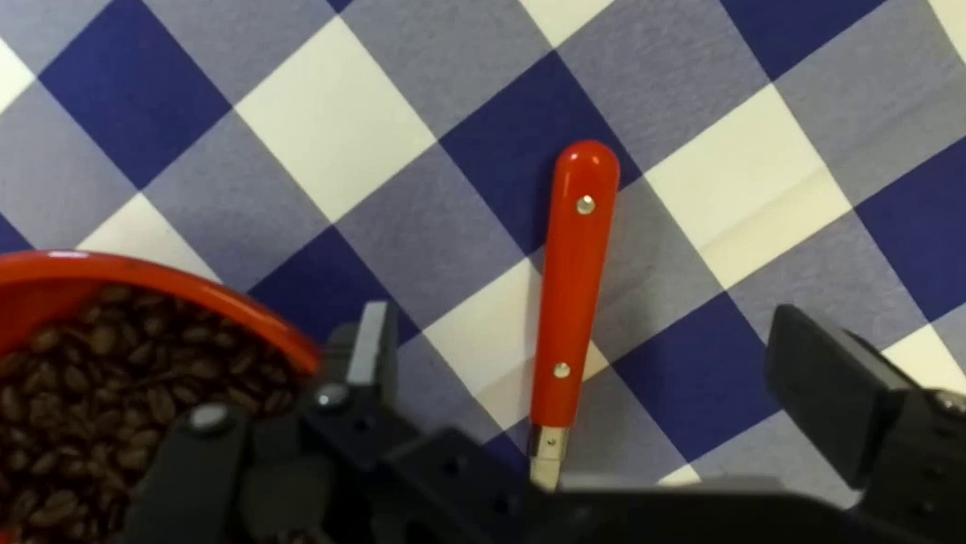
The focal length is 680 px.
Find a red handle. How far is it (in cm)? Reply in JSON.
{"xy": [588, 168], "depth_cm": 18.9}
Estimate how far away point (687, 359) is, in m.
0.215
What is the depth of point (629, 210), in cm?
20.2
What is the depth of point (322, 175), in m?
0.206
